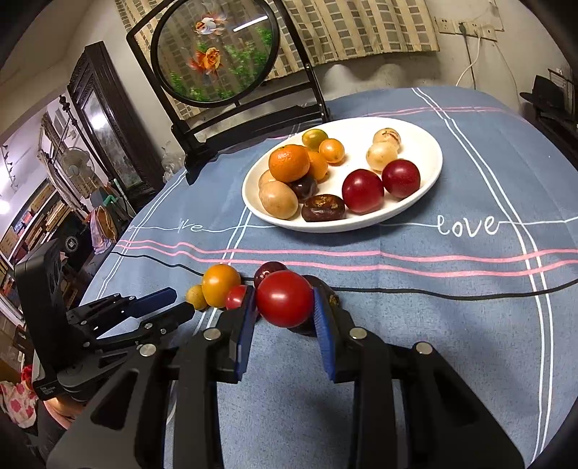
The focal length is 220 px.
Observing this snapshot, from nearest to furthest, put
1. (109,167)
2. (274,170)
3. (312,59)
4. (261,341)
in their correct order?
(261,341) → (274,170) → (312,59) → (109,167)

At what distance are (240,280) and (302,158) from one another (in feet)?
0.460

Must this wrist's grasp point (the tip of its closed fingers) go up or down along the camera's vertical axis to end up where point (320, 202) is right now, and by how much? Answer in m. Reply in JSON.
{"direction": "up", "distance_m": 0.067}

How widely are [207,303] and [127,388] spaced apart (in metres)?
0.154

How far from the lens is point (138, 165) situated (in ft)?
4.119

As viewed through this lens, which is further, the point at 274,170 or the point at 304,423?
the point at 274,170

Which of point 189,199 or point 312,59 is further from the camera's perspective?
point 312,59

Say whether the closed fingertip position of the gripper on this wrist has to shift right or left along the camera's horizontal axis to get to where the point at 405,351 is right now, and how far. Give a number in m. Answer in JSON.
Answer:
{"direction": "right", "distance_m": 0.044}

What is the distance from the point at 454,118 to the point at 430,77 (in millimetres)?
746

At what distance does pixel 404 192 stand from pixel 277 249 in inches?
5.40

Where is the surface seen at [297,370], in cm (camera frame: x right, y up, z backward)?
(0.8, -9.7, -13.9)

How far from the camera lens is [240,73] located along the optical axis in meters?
0.358

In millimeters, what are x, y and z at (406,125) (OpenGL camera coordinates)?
(171, 156, -253)

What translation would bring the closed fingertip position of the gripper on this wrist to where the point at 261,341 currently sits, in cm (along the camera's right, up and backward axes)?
(-2.1, -5.0, -3.7)

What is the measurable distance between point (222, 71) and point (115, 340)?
48.4 cm

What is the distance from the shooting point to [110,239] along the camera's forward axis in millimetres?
1519

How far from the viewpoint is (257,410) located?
0.407 feet

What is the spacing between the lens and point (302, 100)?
0.944 m

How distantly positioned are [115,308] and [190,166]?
42.0 centimetres

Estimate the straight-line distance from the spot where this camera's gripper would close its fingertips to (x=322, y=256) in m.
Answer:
0.080

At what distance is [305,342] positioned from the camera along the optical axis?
15.3cm

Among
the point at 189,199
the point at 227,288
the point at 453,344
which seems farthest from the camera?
the point at 189,199

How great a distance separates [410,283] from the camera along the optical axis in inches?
5.73

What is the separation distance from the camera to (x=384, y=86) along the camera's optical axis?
2.536ft

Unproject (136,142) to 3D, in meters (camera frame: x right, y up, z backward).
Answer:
(-1.043, 0.648, -1.192)

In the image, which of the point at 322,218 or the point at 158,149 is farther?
the point at 158,149

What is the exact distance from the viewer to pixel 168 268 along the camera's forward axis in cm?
27.9
